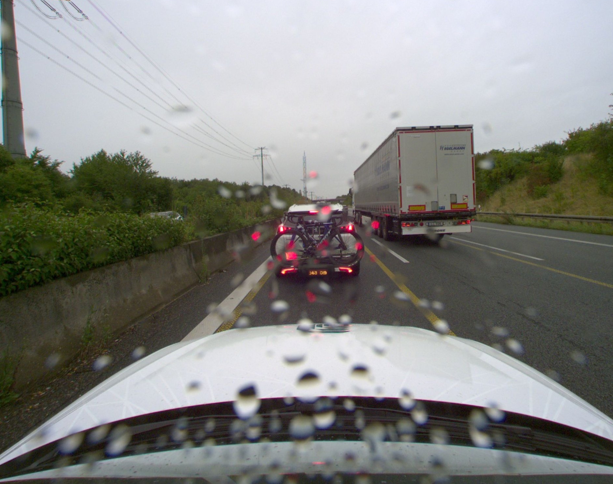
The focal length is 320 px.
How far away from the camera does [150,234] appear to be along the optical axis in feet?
16.8

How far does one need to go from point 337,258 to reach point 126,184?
44667mm

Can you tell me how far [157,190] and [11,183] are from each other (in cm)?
2235

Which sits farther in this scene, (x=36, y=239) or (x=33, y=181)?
(x=33, y=181)

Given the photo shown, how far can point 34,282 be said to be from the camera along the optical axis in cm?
310

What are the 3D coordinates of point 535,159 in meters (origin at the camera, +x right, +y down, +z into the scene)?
(26.05, -9.24, 34.12)

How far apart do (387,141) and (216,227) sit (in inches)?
233

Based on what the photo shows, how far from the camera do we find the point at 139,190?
42.1 m

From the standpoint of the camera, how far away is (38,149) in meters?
35.9

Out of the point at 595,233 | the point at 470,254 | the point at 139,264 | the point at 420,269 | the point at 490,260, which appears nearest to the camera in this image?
the point at 139,264

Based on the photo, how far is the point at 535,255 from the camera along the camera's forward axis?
885 cm

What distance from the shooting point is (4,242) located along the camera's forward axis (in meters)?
3.01

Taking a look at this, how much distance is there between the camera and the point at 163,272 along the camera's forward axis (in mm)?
5441

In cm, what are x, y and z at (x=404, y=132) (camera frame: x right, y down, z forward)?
(319, -350, 983)

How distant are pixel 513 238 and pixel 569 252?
3885 millimetres

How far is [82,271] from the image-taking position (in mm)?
3787

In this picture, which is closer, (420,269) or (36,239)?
(36,239)

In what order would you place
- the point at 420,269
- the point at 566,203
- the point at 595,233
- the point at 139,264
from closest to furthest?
1. the point at 139,264
2. the point at 420,269
3. the point at 595,233
4. the point at 566,203

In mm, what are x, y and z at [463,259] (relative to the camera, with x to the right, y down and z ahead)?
(4195, 446, 8399)

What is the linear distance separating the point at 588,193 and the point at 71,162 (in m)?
53.3

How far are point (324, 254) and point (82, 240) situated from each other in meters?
3.57

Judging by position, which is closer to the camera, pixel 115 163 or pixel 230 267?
pixel 230 267

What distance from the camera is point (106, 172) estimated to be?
39018 mm
